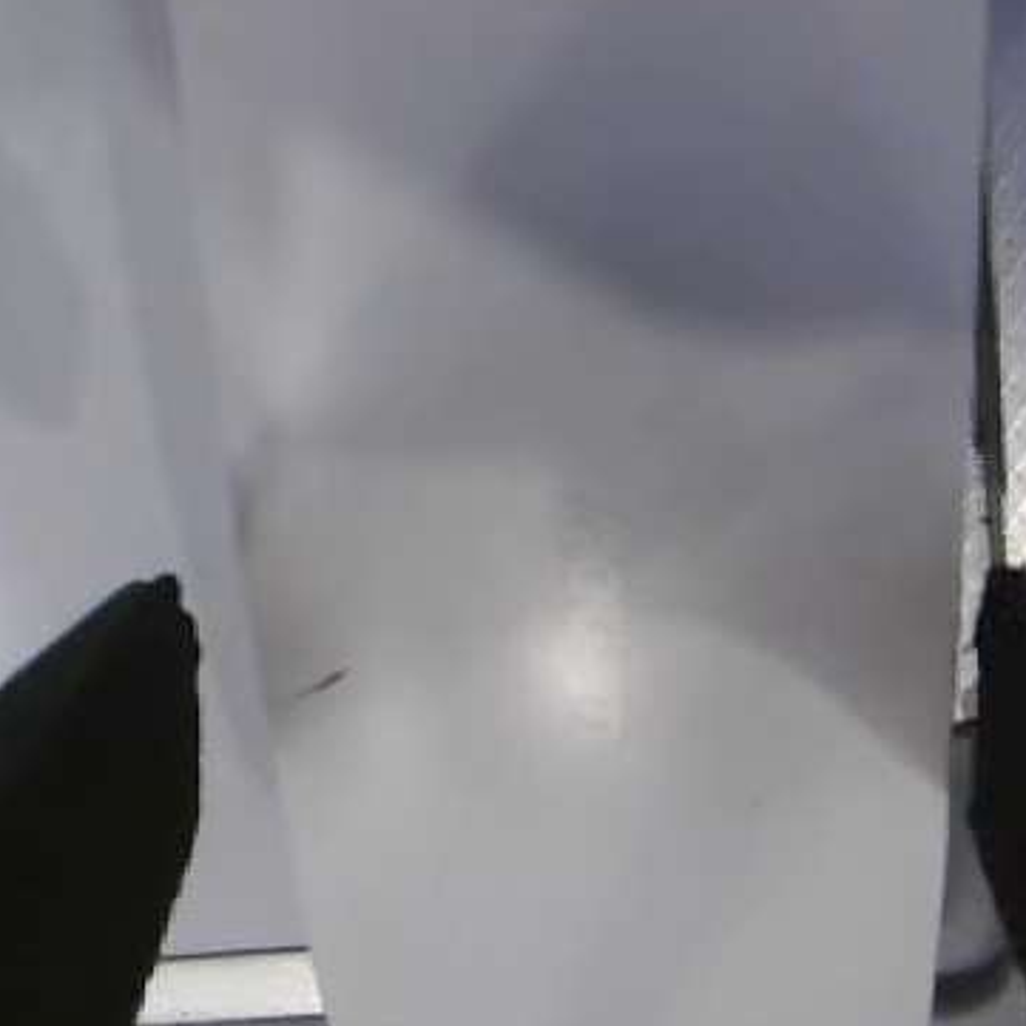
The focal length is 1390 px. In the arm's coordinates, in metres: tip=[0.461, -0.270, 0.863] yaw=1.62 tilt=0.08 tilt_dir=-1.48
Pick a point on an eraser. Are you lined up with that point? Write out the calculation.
Eraser: pixel (578, 424)
Going straight down, the gripper lands at: (578, 661)
Error right in the picture ~ -0.001 m
Error up in the picture ~ 0.023 m
Picture right, in the arm's axes = (cos(yaw), sin(yaw)) = (cos(1.62), sin(1.62)) = (-0.049, 0.999)
Picture up, in the arm's axes = (-sin(yaw), cos(yaw)) = (-0.999, -0.049)
Move = error right * picture right + error up * picture up = -0.001 * (-0.049, 0.999) + 0.023 * (-0.999, -0.049) = (-0.023, -0.002) m
Goal = tip + move = (0.461, -0.270) + (-0.023, -0.002) = (0.438, -0.272) m
Length of the move = sqrt((-0.023)**2 + (-0.002)**2) = 0.023 m
Lined up (within 0.02 m)? 0.023 >= 0.02, so no
